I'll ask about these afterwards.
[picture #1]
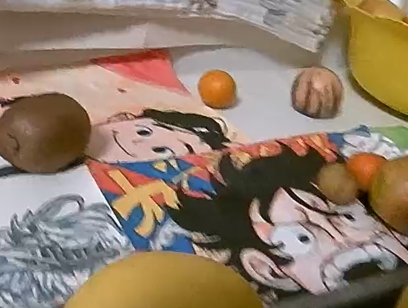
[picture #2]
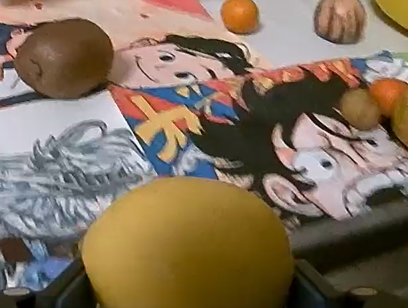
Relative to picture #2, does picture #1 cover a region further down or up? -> up
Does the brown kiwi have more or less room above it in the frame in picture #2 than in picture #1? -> less
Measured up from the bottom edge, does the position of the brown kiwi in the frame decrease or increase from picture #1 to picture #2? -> increase
